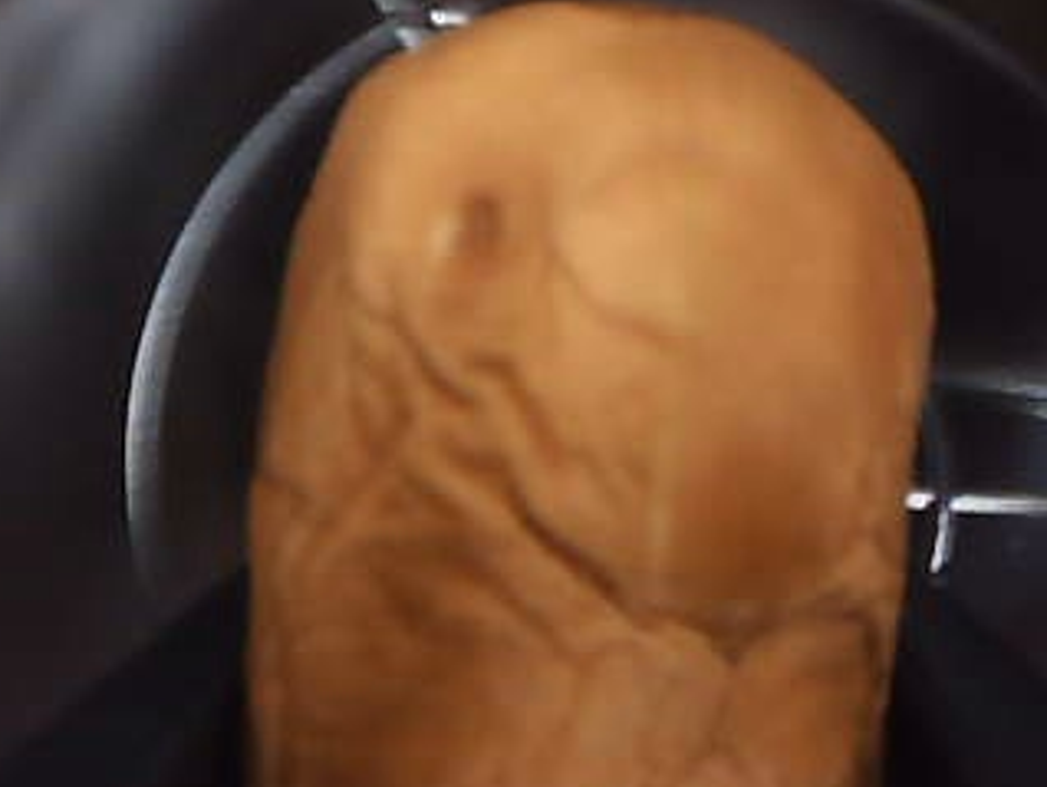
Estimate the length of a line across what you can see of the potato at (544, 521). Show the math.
Real size ≈ 4.2 cm
Endpoints: (253, 491), (898, 559)
Size in the image = √((898 − 253)² + (559 − 491)²) = 649 px
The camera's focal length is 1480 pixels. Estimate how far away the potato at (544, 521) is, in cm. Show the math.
Depth = focal length × real size / size in the image = 1480 × 4.2 / 649 = 9.6 cm
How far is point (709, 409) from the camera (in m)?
0.089
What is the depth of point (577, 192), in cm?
9.3
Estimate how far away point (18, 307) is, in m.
0.155
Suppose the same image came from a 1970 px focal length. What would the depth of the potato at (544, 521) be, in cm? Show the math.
Depth = focal length × real size / size in the image = 1970 × 4.2 / 649 = 12.7 cm
